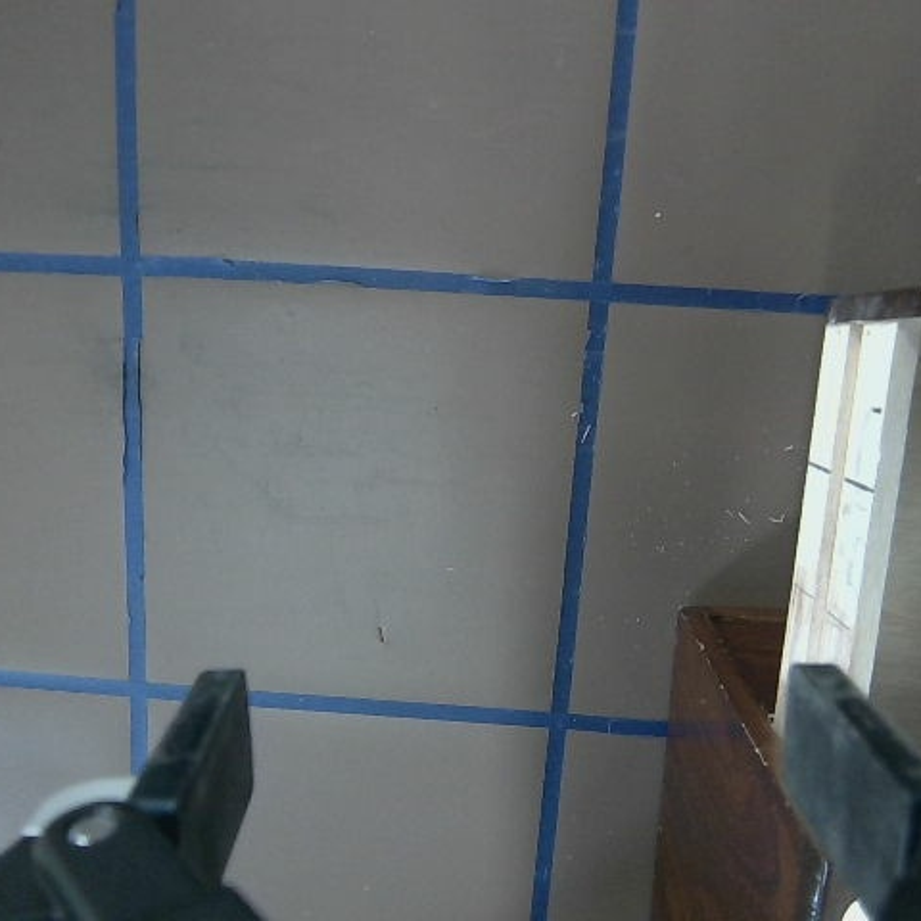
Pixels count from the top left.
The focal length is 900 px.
how far is the drawer @ (x=860, y=482) off the gripper centerline, left or right?
A) 123 mm to the left B) 123 mm to the right
=> B)
How much does the wrist need to advance for the fingertips to be even with the drawer @ (x=860, y=482)?
A) 228 mm B) 151 mm
=> B)
